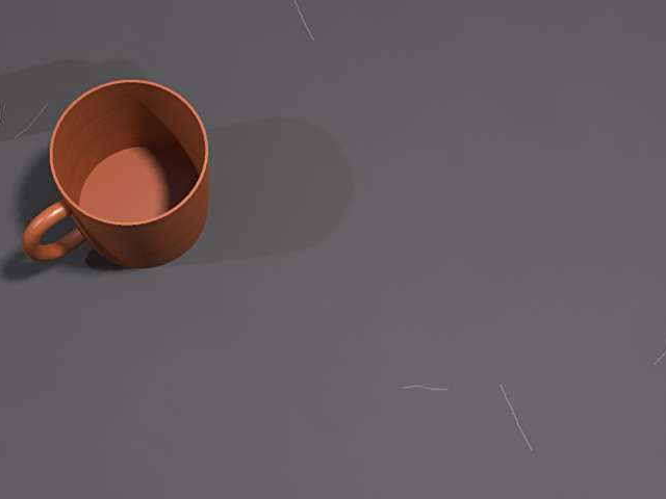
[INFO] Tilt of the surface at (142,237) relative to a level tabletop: 89°
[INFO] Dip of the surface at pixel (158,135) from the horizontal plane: 87°
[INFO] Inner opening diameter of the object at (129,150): 8.6 cm
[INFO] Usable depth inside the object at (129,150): 8.7 cm
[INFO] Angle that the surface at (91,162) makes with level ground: 86°
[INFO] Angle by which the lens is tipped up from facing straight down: 19°
